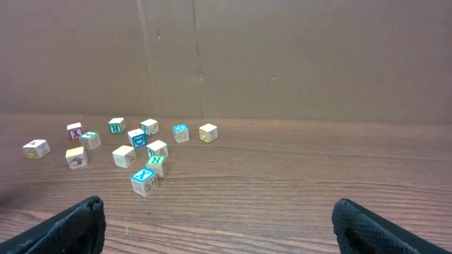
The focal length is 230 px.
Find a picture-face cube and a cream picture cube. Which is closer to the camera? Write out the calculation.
Picture-face cube: at (124, 155), depth: about 43.3 cm
Cream picture cube: at (207, 130), depth: about 51.4 cm
Depths: 43.3 < 51.4
Closer: picture-face cube
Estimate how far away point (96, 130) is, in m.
0.61
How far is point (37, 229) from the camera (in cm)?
6.5
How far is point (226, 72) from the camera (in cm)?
59.1
